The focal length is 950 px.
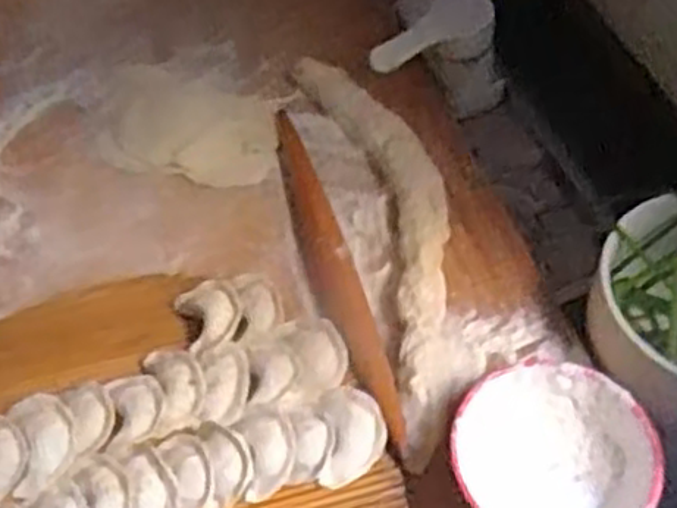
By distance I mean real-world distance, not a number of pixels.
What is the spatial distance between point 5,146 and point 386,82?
0.988ft

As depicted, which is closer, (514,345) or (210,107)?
(514,345)

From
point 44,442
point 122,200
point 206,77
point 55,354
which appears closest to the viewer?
point 44,442

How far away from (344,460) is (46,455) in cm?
17.6

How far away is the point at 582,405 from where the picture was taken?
1.862ft

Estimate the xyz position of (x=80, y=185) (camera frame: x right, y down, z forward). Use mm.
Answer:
(-194, -51, 713)

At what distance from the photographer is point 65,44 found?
2.632 feet

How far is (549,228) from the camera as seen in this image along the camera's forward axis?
2.416ft

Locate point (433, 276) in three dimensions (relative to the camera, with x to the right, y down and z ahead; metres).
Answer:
(0.065, 0.015, 0.646)

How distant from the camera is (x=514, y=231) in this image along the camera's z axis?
0.724m

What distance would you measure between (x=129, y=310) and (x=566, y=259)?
1.051ft

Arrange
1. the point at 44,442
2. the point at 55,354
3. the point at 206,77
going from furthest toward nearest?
the point at 206,77, the point at 55,354, the point at 44,442

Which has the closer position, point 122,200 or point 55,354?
point 55,354

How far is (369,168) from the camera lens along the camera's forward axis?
71.7cm

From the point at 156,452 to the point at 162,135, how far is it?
266 mm

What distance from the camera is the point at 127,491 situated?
1.791 ft

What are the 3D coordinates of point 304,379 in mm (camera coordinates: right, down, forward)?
(-21, 78, 591)

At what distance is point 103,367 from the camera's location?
0.617m

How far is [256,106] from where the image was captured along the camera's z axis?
0.750 meters

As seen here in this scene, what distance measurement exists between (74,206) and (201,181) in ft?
0.315

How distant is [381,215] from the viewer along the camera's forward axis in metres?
0.693

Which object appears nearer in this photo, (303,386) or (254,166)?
(303,386)

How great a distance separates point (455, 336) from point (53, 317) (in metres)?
0.267
